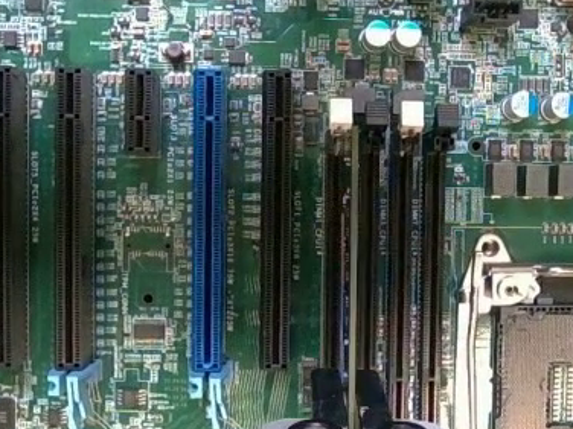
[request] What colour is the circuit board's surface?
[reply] Green
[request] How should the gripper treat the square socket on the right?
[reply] Keep the fingers away from its contacts, as they can be easily damaged.
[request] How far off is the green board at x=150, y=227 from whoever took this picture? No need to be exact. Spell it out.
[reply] One hundred eighty-eight millimetres.
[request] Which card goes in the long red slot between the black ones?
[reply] There is no long red slot; the brightly coloured one between the black slots is blue.
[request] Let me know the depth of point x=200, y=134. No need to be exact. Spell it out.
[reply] One hundred seventy-nine millimetres.
